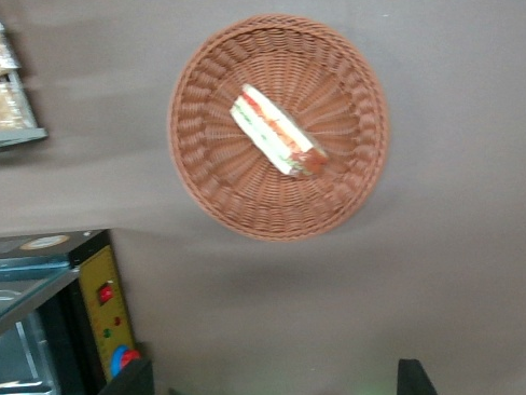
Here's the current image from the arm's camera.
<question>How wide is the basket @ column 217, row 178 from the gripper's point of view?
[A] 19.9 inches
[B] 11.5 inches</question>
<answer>B</answer>
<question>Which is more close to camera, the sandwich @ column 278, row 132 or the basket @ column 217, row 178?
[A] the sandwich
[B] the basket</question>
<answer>A</answer>
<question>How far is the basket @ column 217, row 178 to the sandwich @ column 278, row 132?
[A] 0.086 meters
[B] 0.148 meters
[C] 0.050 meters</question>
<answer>B</answer>
